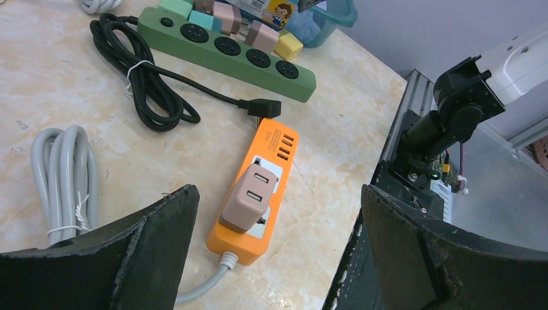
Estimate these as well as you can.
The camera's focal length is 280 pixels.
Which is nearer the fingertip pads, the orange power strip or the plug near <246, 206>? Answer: plug
